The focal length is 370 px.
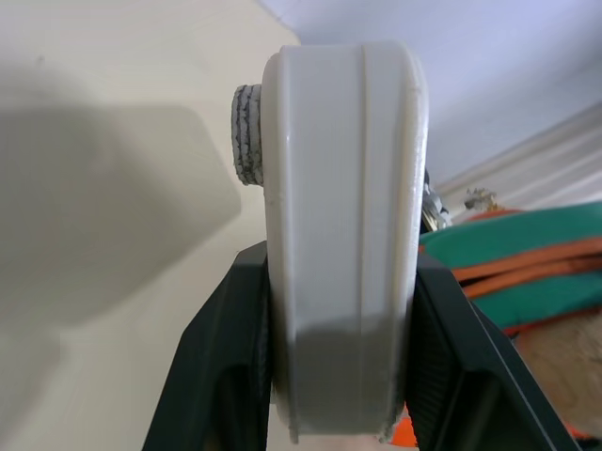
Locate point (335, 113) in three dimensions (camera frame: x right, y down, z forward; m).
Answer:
(0.006, -0.020, 0.065)

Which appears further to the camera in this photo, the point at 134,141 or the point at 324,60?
the point at 134,141

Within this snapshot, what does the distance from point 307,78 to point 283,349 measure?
0.163 ft

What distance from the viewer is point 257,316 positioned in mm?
62

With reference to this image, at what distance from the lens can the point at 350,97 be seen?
6.5cm

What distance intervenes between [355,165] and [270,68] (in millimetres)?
24

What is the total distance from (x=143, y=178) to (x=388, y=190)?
0.140 metres

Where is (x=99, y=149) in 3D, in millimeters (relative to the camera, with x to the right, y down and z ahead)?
(-87, -33, 158)

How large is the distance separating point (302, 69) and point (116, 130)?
0.136 m

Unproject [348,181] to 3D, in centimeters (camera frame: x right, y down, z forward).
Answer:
(0.8, -0.8, 6.5)

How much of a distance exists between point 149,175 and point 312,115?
0.133 meters

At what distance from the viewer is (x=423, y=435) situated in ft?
0.209

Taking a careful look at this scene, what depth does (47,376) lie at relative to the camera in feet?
0.353

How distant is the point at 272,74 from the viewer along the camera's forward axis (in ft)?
0.219

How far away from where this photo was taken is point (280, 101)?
0.214 ft

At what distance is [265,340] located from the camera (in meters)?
0.066

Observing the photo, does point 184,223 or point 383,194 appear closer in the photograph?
point 383,194

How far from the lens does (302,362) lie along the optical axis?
69 millimetres

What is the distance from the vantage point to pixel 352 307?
0.217ft

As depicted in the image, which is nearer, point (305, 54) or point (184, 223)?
point (305, 54)
